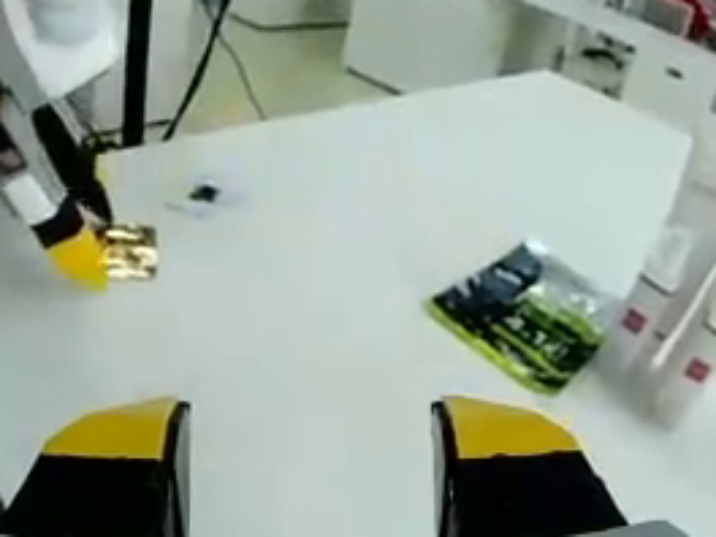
Question: How far is it from the surface at (622, 438) over to the surface at (654, 313)? Reply in plain English.
Answer: The distance is about 0.082 meters.

Question: What's the depth of the surface at (307, 166) in this frame? Reply in plain English.
Answer: Maybe 0.542 meters.

Question: Report the depth value at the surface at (207, 470). Reply in plain English.
Answer: Maybe 0.262 meters.

Question: Which is the more distant of the surface at (527, 383) and the surface at (71, 61)? Reply in plain English.
Answer: The surface at (527, 383) is more distant.

Question: camera to the surface at (280, 164) distance pls
Reply in plain English.
Answer: It's roughly 0.534 meters from the lens.

